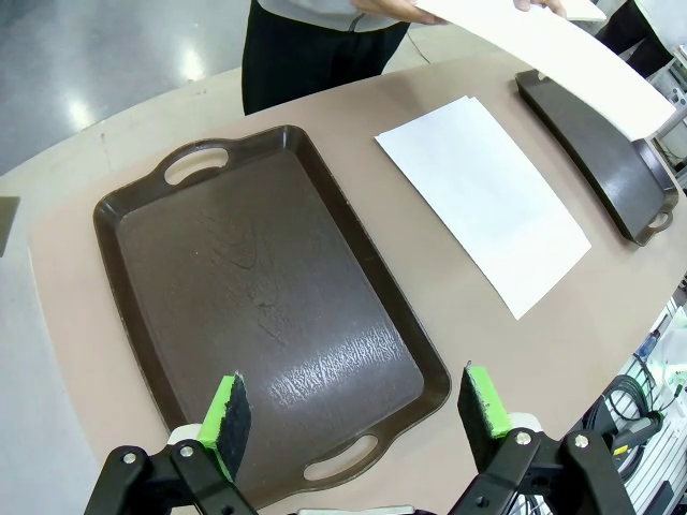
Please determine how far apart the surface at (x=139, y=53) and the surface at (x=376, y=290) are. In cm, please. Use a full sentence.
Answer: As the crow flies, the surface at (x=139, y=53) to the surface at (x=376, y=290) is 198.8 cm.
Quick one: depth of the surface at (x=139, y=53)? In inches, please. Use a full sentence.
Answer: In this image, the depth of the surface at (x=139, y=53) is roughly 64.9 in.
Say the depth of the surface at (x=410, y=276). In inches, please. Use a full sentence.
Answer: The z-distance from the camera to the surface at (x=410, y=276) is 18.1 in.
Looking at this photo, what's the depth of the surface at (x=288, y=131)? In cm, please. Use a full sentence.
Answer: Relative to the camera, the surface at (x=288, y=131) sits at a depth of 47.6 cm.
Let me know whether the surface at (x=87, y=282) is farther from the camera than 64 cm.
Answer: No
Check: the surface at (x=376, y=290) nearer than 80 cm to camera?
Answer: Yes
